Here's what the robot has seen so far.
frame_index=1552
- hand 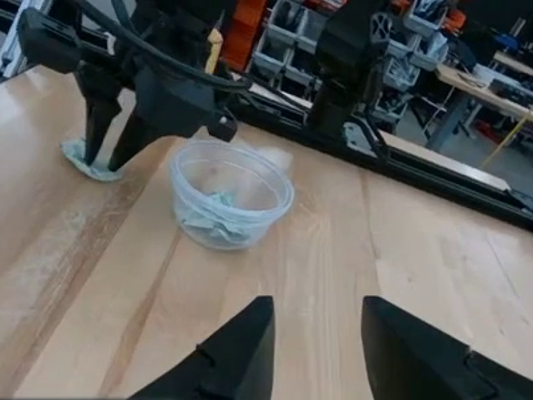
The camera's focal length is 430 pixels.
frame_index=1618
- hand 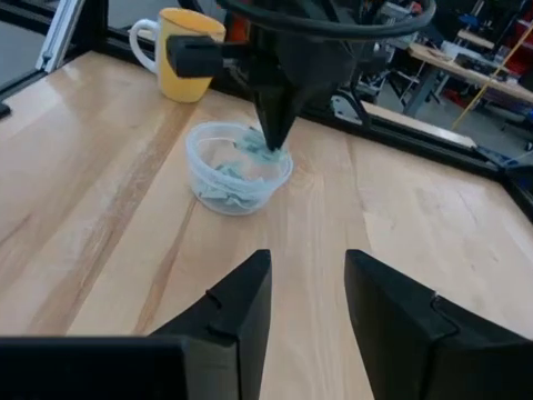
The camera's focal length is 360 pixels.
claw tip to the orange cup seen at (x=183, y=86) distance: 0.435 m.
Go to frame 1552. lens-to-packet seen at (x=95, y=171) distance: 0.376 m.
